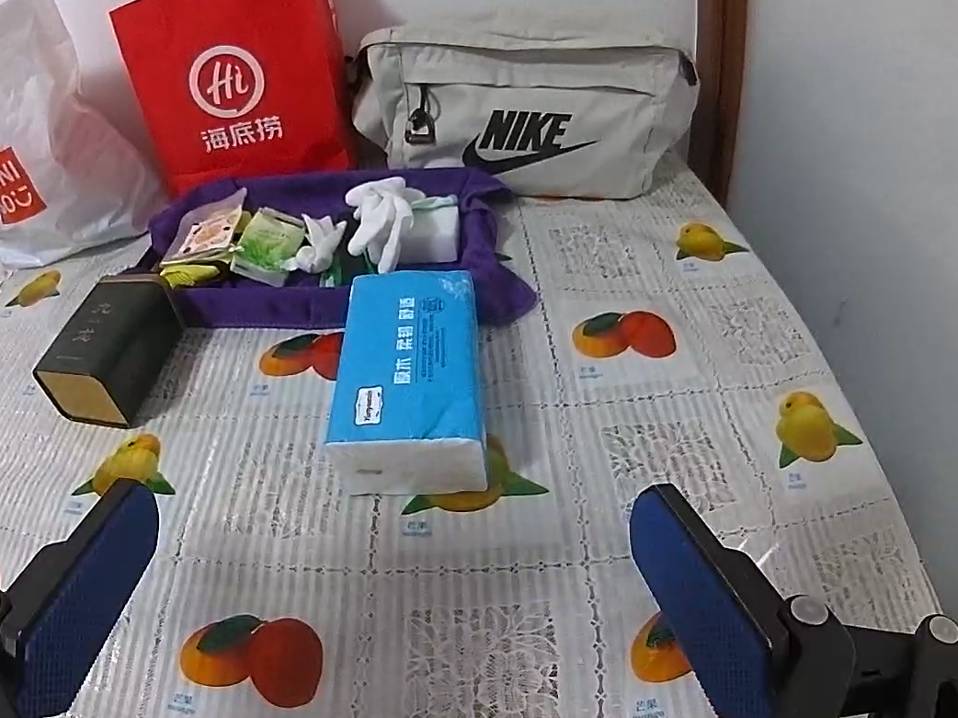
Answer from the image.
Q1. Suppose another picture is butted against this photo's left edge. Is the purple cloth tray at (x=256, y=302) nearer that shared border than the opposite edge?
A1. yes

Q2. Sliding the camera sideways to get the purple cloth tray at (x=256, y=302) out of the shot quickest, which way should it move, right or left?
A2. right

